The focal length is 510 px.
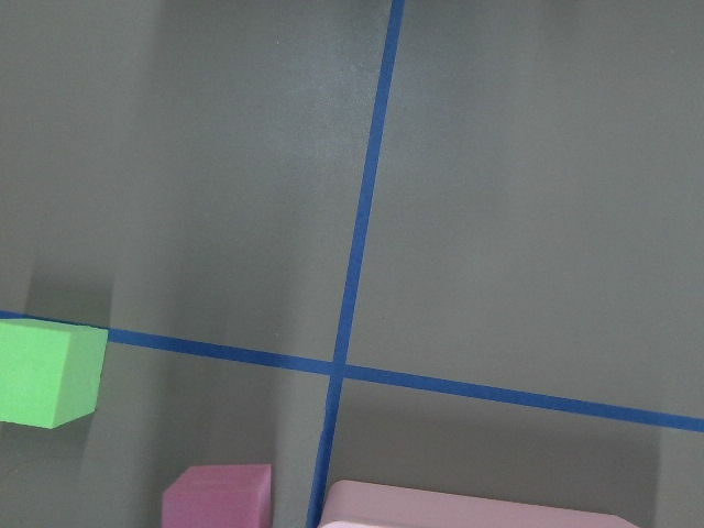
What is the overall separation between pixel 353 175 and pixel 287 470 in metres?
0.231

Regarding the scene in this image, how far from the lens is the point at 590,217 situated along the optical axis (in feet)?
1.329

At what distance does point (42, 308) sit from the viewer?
38.3cm

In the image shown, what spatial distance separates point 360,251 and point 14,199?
269mm

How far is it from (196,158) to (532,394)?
31.9 cm

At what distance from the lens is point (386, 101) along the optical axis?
1.337 feet

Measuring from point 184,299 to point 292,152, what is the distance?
142 mm

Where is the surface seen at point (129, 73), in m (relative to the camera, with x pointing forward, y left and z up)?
(0.402, 0.177, 0.150)

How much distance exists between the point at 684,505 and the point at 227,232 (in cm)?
41.0

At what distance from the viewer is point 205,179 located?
1.302ft

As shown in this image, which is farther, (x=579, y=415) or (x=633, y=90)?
(x=633, y=90)

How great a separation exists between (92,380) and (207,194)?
16.1 cm

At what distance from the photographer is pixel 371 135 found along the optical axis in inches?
15.93

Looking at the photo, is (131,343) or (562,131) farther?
(562,131)

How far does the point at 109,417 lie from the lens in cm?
37.8

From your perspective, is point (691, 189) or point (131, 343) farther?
point (691, 189)

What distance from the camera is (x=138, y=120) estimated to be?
39.9 cm

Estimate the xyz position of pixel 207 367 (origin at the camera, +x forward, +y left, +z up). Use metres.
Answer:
(0.384, 0.110, -0.080)

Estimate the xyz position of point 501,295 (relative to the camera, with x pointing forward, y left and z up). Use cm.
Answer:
(39.7, -11.6, -2.6)

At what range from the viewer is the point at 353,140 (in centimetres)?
40.4

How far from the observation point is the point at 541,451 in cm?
38.7
